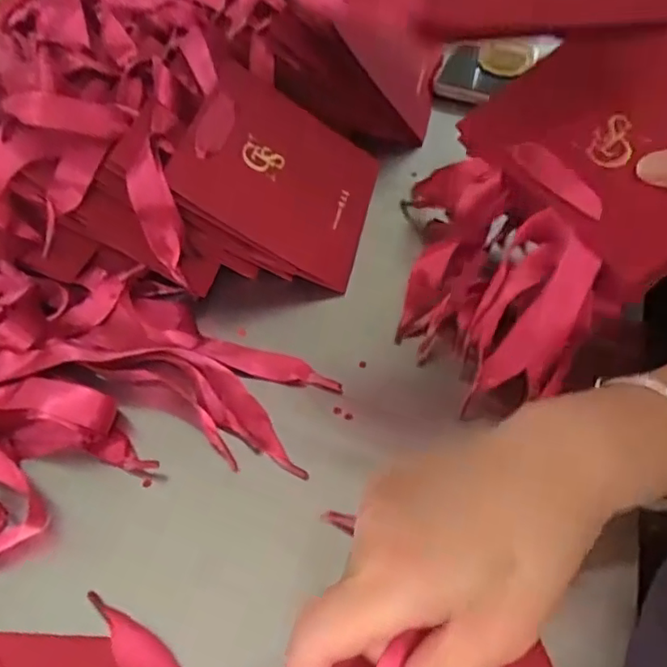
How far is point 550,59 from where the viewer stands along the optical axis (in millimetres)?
327

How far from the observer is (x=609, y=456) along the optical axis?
0.753 feet

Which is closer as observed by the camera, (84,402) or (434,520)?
(434,520)

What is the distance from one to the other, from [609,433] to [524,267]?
128 millimetres

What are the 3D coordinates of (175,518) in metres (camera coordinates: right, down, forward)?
(-0.130, 0.152, 0.492)

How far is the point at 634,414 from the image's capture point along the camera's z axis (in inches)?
9.56

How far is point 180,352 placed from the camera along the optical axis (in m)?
0.371

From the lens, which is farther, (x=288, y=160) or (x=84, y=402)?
(x=288, y=160)

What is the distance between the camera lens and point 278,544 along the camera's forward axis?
50.9 cm

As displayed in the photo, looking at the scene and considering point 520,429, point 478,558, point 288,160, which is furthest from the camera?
point 288,160

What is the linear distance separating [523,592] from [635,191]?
214 millimetres

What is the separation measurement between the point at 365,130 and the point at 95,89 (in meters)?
0.217

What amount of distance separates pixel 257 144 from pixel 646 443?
31.5 centimetres

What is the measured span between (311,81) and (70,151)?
20.7 cm

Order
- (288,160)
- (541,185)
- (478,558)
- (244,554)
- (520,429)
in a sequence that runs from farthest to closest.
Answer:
(244,554) > (288,160) > (541,185) > (520,429) > (478,558)

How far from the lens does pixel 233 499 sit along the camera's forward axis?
51.4 cm

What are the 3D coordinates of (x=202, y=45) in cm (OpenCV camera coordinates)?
(-9.6, -21.1, 43.8)

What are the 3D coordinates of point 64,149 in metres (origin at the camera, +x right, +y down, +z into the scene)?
(-0.167, -0.115, 0.372)

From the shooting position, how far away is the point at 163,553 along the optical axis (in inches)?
18.61

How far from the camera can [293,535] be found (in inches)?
20.32

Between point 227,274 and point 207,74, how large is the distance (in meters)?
0.148

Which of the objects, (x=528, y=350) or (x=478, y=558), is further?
(x=528, y=350)

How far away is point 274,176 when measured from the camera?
0.425 metres
